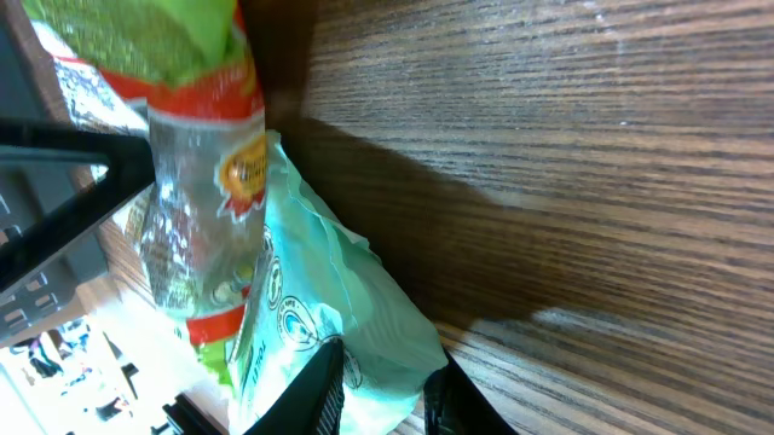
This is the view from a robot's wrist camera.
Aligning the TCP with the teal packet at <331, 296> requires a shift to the left.
